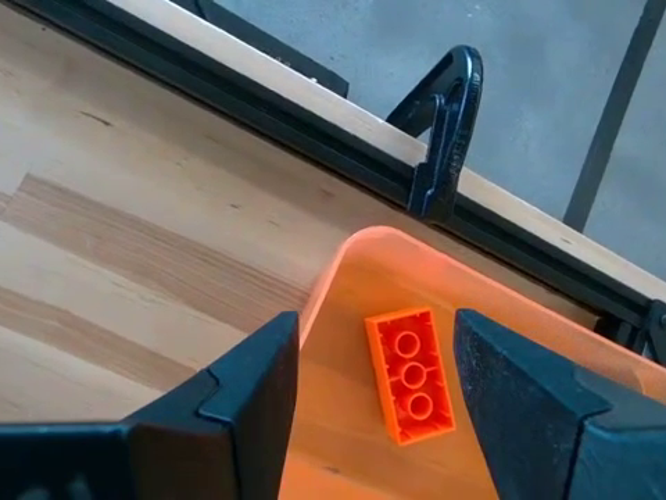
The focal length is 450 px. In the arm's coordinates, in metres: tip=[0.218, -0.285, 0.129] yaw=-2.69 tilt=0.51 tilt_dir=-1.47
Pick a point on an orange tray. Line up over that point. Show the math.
Orange tray: pixel (390, 275)
Going straight down, the gripper lands at: (310, 312)
Offset right in the image ≈ 0.044 m
Offset up in the image ≈ 0.020 m
Image right, in the arm's axes = (cos(yaw), sin(yaw)) = (cos(-2.69), sin(-2.69)) = (-0.900, -0.436)
Image up, in the arm's axes = (-sin(yaw), cos(yaw)) = (0.436, -0.900)
Move = offset right × image right + offset up × image up = 0.044 × (-0.900, -0.436) + 0.020 × (0.436, -0.900) = (-0.031, -0.037) m
New position = tip + move = (0.218, -0.285) + (-0.031, -0.037) = (0.187, -0.322) m
Length of the move = √((-0.031)² + (-0.037)²) = 0.048 m
Lined up before the move (within 0.02 m)? 0.048 ≥ 0.02, so no
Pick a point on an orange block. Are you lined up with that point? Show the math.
Orange block: pixel (408, 367)
Going straight down, the gripper lands at: (310, 312)
Offset right in the image ≈ 0.050 m
Offset up in the image ≈ -0.029 m
Image right, in the arm's axes = (cos(yaw), sin(yaw)) = (cos(-2.69), sin(-2.69)) = (-0.900, -0.436)
Image up, in the arm's axes = (-sin(yaw), cos(yaw)) = (0.436, -0.900)
Move = offset right × image right + offset up × image up = 0.050 × (-0.900, -0.436) + (-0.029) × (0.436, -0.900) = (-0.058, 0.004) m
New position = tip + move = (0.218, -0.285) + (-0.058, 0.004) = (0.160, -0.281) m
Length of the move = √((-0.058)² + 0.004²) = 0.058 m
Lined up (within 0.02 m)? 0.058 ≥ 0.02, so no
